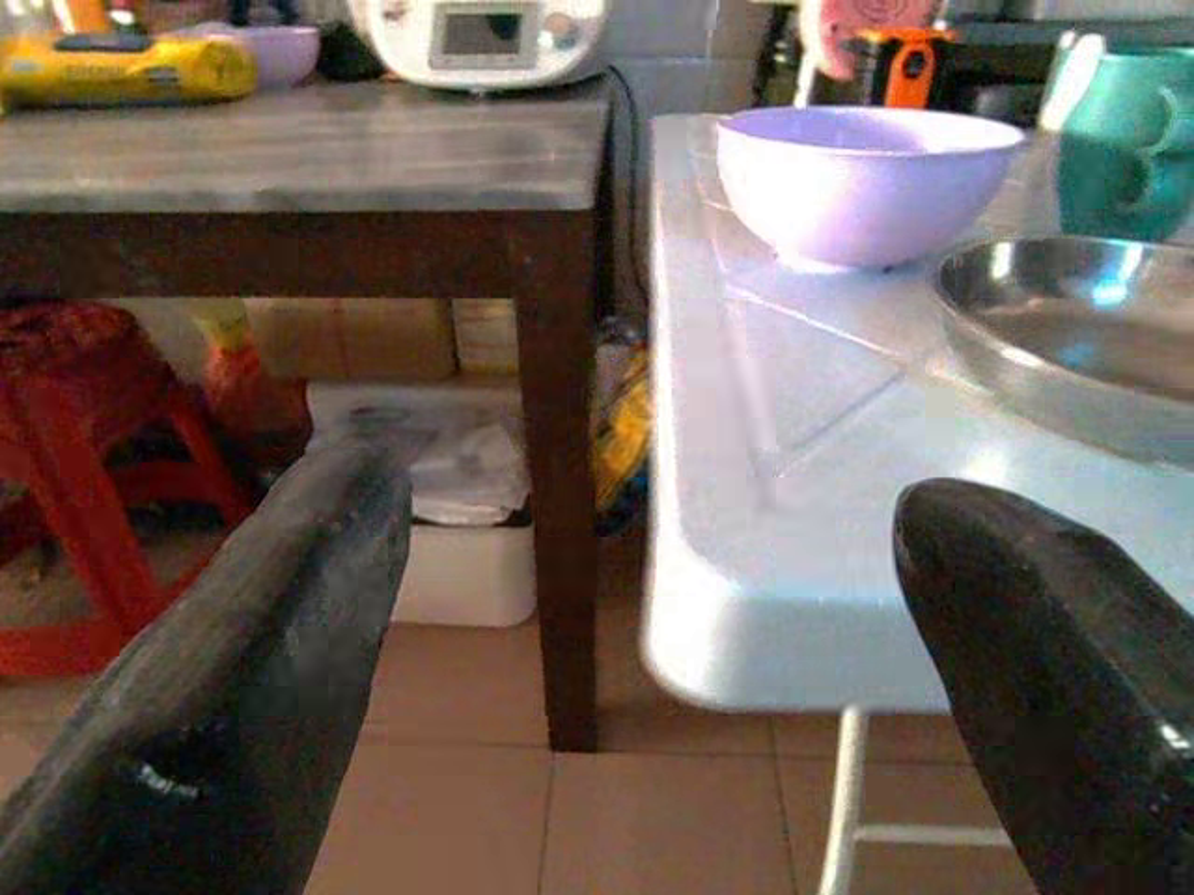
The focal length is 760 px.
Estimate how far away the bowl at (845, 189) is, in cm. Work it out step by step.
True size: about 12.2 cm
Edges: (724, 189), (997, 189)
Size in the image = 997 - 724 = 273 px
Depth = focal length * true size / size in the image = 760 * 12.2 / 273 = 34.0 cm
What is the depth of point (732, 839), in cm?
85.0
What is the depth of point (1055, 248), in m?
0.31
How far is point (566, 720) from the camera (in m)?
0.91
